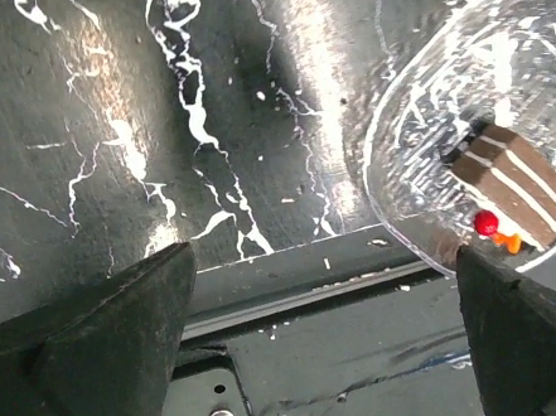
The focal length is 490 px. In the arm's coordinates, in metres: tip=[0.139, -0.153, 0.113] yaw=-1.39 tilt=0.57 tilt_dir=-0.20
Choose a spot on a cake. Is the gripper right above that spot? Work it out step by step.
Cake: pixel (512, 182)
Going straight down, the gripper lands at: (276, 163)
Gap right in the image ≈ 0.111 m
Gap up in the image ≈ -0.007 m
Image right, in the arm's axes = (cos(yaw), sin(yaw)) = (cos(-1.39), sin(-1.39)) = (0.180, -0.984)
Image up, in the arm's axes = (-sin(yaw), cos(yaw)) = (0.984, 0.180)
Move = gap right · image right + gap up · image up = 0.111 · (0.180, -0.984) + (-0.007) · (0.984, 0.180) = (0.013, -0.110) m
New position = tip + move = (0.139, -0.153) + (0.013, -0.110) = (0.152, -0.263) m
Distance to move = √(0.013² + (-0.110)²) = 0.111 m
Lined up (within 0.02 m)? 0.111 ≥ 0.02, so no
